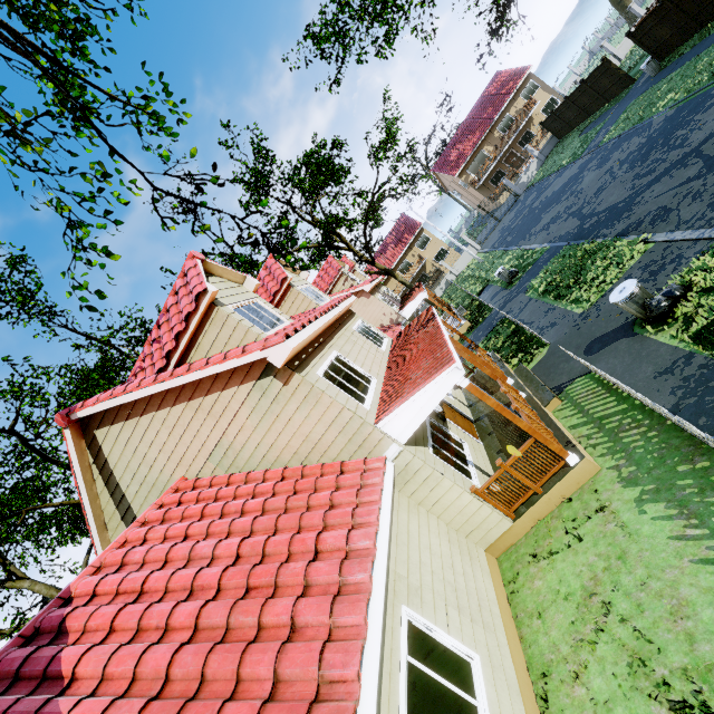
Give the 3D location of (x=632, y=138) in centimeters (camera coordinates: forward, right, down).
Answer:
(1728, 1331, -1056)

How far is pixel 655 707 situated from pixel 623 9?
5374 cm

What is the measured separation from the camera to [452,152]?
1838 inches

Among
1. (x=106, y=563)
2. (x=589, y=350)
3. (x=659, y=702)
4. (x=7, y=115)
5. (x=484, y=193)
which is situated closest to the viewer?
(x=659, y=702)

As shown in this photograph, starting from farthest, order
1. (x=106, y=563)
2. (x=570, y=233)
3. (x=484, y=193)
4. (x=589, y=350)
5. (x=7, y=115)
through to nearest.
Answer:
1. (x=484, y=193)
2. (x=570, y=233)
3. (x=589, y=350)
4. (x=7, y=115)
5. (x=106, y=563)

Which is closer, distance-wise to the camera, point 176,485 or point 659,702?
point 659,702

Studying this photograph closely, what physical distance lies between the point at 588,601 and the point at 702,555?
5.65 ft

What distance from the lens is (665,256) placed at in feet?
30.8

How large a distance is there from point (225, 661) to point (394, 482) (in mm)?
4315

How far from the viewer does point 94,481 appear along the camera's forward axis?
862cm

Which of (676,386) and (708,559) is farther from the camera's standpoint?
(676,386)

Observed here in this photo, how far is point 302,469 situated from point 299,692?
409 centimetres

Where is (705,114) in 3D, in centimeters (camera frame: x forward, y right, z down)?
(1230, 1201, -836)

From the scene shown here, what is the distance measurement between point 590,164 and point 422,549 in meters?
23.9

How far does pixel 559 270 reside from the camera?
14.6 metres

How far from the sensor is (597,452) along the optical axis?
7.16m

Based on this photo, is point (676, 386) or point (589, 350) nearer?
point (676, 386)

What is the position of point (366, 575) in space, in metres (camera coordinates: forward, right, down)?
(4.55, 0.12, 2.78)

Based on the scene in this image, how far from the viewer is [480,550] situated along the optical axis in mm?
7527

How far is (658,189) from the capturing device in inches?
470

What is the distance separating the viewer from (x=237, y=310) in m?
8.01

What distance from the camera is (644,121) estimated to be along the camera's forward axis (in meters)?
17.4

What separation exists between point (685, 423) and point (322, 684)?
5.47 metres
